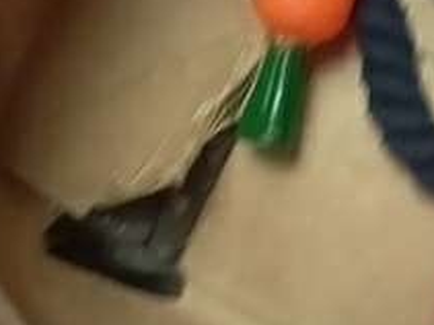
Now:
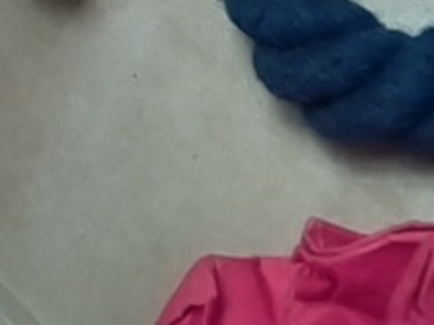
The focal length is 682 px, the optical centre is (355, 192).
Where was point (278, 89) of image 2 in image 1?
[432, 185]
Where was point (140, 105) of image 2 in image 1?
[344, 208]
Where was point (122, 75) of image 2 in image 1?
[329, 194]
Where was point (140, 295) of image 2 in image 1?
[372, 309]
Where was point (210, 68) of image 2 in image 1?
[378, 180]
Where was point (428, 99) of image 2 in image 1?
out of view
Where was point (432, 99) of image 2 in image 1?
out of view
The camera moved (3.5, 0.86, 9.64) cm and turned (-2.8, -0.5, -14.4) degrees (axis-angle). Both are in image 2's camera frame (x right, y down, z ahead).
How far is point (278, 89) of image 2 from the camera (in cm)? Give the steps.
Match in image 1: (432, 185)
Lens distortion: small
With the camera's turn undone = (432, 185) rotated by (2.8, 0.5, 14.4) degrees = (442, 172)
Parallax in x = 442 - 278 = 164 px
Pixels from centre = 442 - 355 = 87 px
Depth = (focal length × move right - pixels from centre × move ahead) / parallax = (682 × 3.5 - 87 × 9.64) / 164 = (2387 - 838.68) / 164 = 1548.32 / 164 = 9.4 cm
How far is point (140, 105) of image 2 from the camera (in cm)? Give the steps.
Match in image 1: (344, 208)
Lens distortion: small
With the camera's turn undone = (344, 208) rotated by (2.8, 0.5, 14.4) degrees = (350, 173)
Parallax in x = 350 - 140 = 210 px
Pixels from centre = 350 - 355 = -5 px
Depth = (focal length × move right - pixels from centre × move ahead) / parallax = (682 × 3.5 - (-5) × 9.64) / 210 = (2387 - (-48.2)) / 210 = 2435.2 / 210 = 11.6 cm
